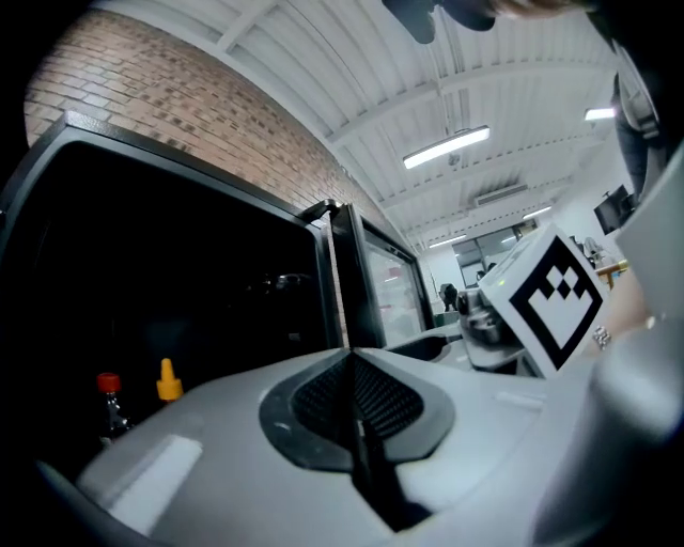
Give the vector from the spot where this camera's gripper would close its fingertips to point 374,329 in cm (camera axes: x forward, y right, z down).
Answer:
(7.5, 2.7, 1.8)

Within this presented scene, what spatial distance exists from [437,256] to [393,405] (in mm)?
4570

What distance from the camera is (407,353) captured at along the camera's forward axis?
150 millimetres

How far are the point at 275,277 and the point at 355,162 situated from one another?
7.945 ft

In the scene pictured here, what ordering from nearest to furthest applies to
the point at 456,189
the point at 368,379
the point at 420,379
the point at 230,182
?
the point at 420,379
the point at 368,379
the point at 230,182
the point at 456,189

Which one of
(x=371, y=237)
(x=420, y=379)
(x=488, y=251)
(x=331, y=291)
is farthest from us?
(x=488, y=251)

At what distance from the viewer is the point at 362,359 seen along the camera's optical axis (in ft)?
0.312

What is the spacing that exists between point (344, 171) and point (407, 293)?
168.1cm

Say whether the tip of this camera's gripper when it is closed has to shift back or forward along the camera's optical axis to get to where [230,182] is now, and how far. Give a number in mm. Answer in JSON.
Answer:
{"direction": "forward", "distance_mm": 32}

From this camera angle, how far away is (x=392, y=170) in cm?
229.8

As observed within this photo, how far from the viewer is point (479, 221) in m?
3.370

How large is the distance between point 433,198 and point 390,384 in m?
3.788

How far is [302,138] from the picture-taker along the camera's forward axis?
1.058m

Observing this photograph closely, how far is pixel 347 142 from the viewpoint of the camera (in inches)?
63.48

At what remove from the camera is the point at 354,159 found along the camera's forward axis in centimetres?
203.8

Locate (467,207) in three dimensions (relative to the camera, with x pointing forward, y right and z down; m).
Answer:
(3.310, 3.015, -1.544)

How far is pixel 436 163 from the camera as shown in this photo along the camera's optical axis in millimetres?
2196

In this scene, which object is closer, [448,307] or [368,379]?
[368,379]

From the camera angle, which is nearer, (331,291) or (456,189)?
(331,291)

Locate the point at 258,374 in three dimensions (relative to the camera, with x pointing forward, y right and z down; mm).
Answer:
(67, -44, 53)

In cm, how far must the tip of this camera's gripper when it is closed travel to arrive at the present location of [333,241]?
16.4

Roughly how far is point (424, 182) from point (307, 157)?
2.488 m

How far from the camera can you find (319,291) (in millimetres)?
222

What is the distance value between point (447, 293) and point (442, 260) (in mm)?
972

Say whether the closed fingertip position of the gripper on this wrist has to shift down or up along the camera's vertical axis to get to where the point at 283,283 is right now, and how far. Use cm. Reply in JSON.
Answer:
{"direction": "up", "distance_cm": 3.4}

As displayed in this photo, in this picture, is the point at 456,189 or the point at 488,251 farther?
the point at 488,251

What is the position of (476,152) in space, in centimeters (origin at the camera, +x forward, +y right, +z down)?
(187.9, 215.5, -195.1)
